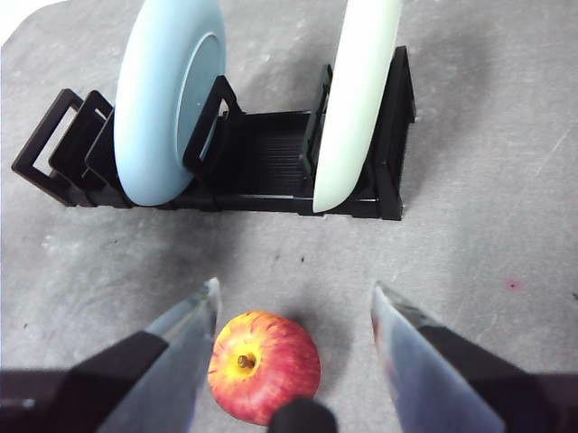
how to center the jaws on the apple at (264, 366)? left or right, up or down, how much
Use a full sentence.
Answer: To aim the arm at the apple at (264, 366), jog it 1.9 cm left and 10.3 cm down.
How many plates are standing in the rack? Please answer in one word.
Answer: Two
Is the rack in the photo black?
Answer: Yes, the rack is black.
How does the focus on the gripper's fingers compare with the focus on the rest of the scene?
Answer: The fingers are blurrier.
